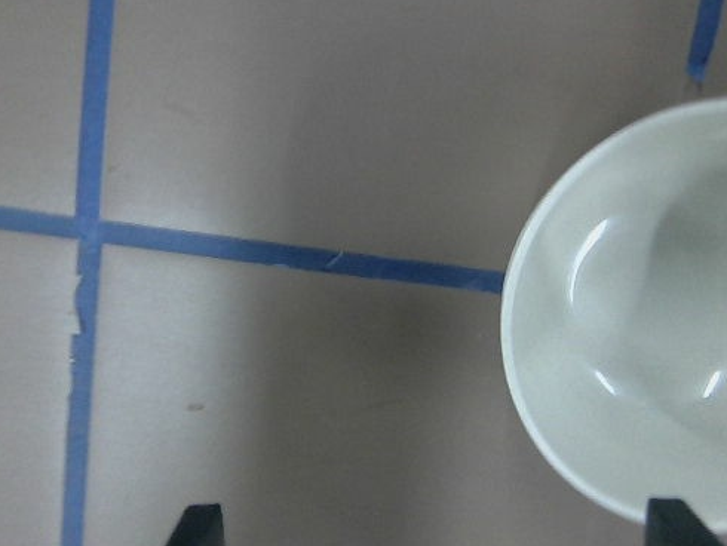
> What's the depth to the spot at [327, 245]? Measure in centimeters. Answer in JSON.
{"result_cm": 29.0}
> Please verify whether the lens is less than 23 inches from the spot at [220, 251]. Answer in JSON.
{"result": true}
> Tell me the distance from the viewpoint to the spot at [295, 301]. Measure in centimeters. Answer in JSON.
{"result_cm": 29.4}
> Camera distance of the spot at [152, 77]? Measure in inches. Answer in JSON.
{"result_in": 11.0}
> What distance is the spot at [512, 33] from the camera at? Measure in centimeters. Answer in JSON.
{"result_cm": 27.7}
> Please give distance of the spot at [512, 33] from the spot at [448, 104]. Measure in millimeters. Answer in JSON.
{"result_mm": 38}
